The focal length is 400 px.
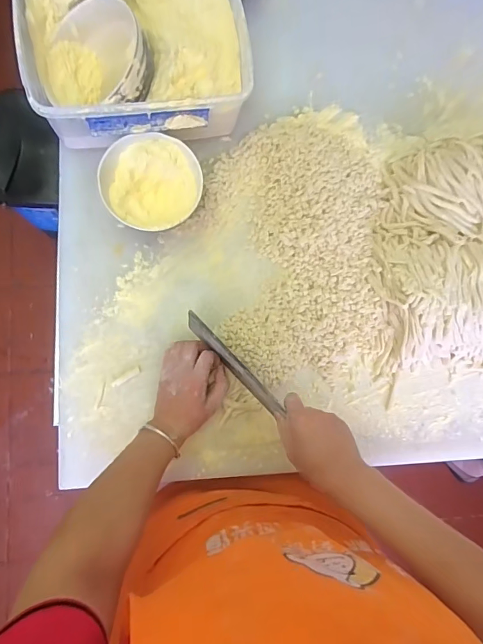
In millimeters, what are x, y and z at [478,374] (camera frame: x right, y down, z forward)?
(396, 89, 681)

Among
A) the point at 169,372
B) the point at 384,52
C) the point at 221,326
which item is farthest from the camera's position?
the point at 384,52

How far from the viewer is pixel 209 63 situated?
1.886ft

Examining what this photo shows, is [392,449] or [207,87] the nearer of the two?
[207,87]

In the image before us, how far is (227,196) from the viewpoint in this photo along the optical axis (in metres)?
0.651

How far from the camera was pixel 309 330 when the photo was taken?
24.86 inches

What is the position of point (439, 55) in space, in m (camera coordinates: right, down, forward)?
(0.348, -0.470, 0.723)

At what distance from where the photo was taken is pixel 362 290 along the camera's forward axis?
64.7 cm

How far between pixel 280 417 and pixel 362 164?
43.7 cm

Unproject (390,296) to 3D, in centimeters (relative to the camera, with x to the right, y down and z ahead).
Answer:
(23.4, -3.9, 63.9)

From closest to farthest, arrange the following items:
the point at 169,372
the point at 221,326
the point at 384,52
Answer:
the point at 169,372 → the point at 221,326 → the point at 384,52

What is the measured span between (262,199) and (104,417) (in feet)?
1.376

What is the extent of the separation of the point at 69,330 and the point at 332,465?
0.416 metres

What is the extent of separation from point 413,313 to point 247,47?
1.494 feet

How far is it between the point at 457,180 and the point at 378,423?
400 millimetres

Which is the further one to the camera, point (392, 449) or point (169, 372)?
point (392, 449)

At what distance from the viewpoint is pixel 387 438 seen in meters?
0.653

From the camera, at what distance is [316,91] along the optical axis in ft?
2.280

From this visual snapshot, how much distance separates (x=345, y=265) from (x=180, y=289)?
265 mm

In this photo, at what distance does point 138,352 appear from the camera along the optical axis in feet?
1.997

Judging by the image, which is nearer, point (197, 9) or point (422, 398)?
point (197, 9)

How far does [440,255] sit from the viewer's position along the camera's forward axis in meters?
0.628

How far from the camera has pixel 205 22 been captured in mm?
580
